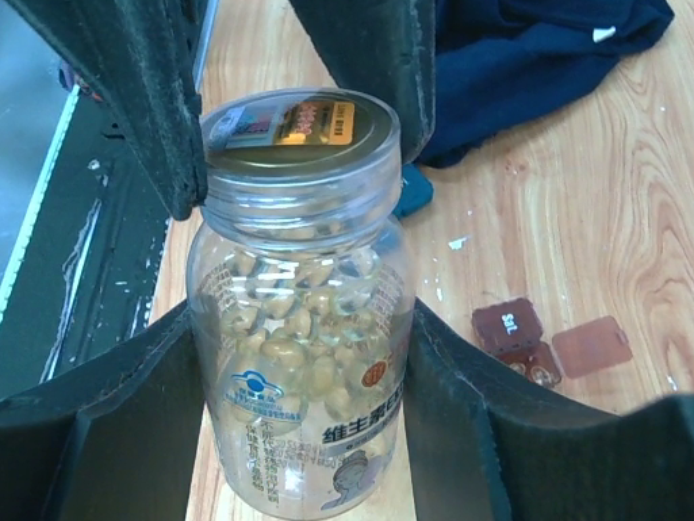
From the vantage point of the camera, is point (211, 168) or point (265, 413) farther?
point (265, 413)

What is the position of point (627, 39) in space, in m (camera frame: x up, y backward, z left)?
(0.181, -0.428, -0.229)

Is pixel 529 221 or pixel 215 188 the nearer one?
pixel 215 188

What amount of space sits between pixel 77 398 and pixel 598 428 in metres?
0.07

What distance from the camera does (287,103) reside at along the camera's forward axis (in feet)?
0.33

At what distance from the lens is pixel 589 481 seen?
0.05 m

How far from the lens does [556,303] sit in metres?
0.36

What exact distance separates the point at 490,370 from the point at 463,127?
32.3 centimetres

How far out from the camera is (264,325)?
0.10 metres

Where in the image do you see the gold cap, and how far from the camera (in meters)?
(301, 129), 0.094 meters

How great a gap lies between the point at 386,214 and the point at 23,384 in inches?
14.67

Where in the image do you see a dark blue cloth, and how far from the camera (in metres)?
[537,11], 0.395 metres

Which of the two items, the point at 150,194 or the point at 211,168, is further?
the point at 150,194

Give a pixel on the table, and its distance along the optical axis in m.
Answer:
(658, 187), 0.394 m

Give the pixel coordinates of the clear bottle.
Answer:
(306, 459)

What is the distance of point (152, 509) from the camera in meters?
0.10

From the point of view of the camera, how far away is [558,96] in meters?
0.41

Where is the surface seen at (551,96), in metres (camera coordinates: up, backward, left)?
(0.129, -0.413, -0.161)

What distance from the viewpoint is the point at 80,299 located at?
0.40 metres

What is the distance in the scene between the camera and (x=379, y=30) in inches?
3.94

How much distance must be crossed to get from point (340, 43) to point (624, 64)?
0.43 metres

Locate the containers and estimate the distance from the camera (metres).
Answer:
[516,328], 0.335 metres
